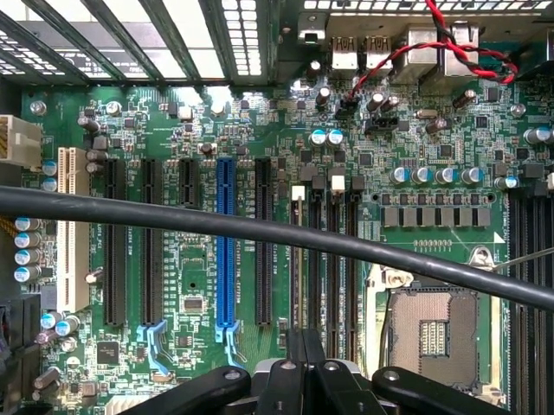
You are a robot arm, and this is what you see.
[request] Does the socket near (437, 333) appear closer to the camera than the spot at (383, 393) in this picture? Write 1 for yes and 0 for no.
[reply] 0
[request] please estimate depth for the spot at (261, 169)
[inches] Just the number.
[reply] 7.2
[request] what is distance of the spot at (444, 179) to the camera
[inches] Just the number.
[reply] 7.3
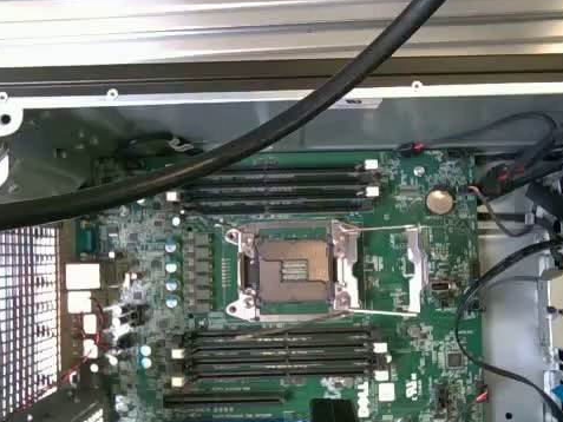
[request] Does the spot at (455, 254) appear closer to the camera than the spot at (237, 104) in this picture? Write 1 for yes and 0 for no.
[reply] 0
[request] please estimate depth for the spot at (204, 404)
[inches] Just the number.
[reply] 13.5
[request] what is distance of the spot at (53, 90) to the camera
[inches] Just the number.
[reply] 8.5
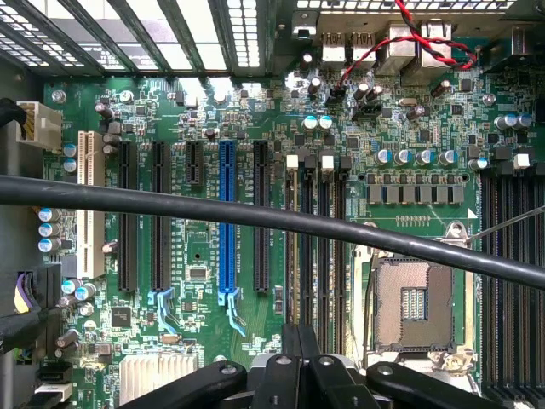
[request] please estimate depth for the CPU socket near (414, 304)
[inches] Just the number.
[reply] 8.2
[request] what is distance of the spot at (196, 138) to the camera
[inches] Just the number.
[reply] 8.3
